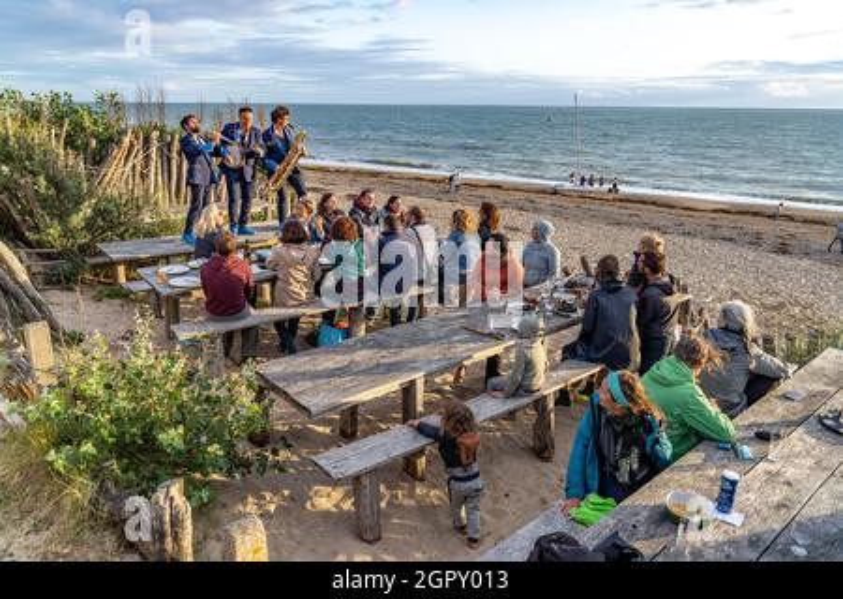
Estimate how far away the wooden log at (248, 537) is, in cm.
299.0
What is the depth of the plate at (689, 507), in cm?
302.0
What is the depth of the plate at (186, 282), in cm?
683.6
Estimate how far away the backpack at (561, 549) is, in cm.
261.5
